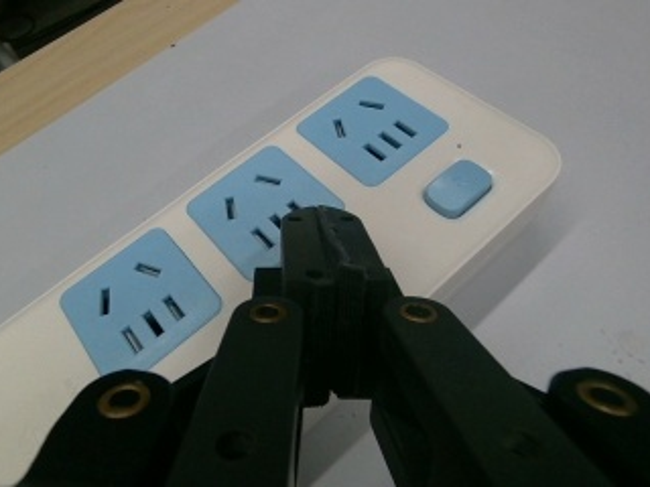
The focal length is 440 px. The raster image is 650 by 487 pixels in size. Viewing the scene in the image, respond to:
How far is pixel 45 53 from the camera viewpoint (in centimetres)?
24.7

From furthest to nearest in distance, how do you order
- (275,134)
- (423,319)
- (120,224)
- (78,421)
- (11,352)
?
(120,224)
(275,134)
(11,352)
(423,319)
(78,421)

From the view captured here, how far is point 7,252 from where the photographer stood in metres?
0.156

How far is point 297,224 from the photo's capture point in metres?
0.099

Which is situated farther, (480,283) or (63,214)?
(63,214)

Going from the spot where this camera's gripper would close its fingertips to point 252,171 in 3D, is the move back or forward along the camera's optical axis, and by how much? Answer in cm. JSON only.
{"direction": "forward", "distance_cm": 1.8}

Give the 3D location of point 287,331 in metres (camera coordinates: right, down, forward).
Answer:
(-0.006, 0.013, 0.066)

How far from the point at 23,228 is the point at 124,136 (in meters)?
0.055

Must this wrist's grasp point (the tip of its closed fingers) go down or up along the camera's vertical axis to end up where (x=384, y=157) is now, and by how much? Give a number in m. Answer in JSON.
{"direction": "up", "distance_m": 0.027}

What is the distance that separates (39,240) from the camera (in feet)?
0.519

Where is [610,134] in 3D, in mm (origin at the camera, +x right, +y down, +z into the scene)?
(103, -39, 168)

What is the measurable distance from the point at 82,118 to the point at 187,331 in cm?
13.7

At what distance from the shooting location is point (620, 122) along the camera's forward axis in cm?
17.1

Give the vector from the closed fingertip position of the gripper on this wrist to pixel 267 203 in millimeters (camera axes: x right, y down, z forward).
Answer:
(-17, -13, 12)

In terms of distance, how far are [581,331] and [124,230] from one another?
153mm

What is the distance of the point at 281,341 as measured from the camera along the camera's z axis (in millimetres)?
64

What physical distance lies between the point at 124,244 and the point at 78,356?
3.2 centimetres

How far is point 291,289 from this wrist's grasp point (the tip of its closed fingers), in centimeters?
3.5

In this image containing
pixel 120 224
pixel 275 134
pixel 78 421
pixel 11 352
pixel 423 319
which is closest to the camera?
pixel 78 421

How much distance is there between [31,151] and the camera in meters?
0.182

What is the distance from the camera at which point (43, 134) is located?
186mm

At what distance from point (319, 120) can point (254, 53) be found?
88mm

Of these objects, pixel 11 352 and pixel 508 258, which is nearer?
pixel 11 352

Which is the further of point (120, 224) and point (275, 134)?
point (120, 224)

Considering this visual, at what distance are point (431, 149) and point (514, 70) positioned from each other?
8.6 cm

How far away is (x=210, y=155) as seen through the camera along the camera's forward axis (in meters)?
0.174

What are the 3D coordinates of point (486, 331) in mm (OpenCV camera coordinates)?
(47, 26, 133)
